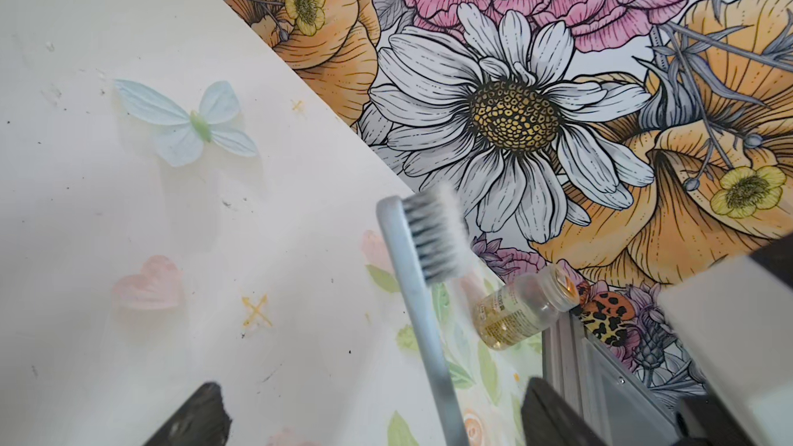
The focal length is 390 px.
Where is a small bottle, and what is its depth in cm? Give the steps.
Position in the image: (531, 302)
Opposite edges: (478, 332), (574, 278)
Apparent size = √((574 − 478)² + (332 − 278)²) = 110 px
True size ≈ 10.6 cm
Distance from the camera = focal length × true size / apparent size = 390 × 10.6 / 110 = 37.6 cm
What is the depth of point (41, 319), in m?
0.198
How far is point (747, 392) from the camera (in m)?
0.068
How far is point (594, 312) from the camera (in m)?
0.555
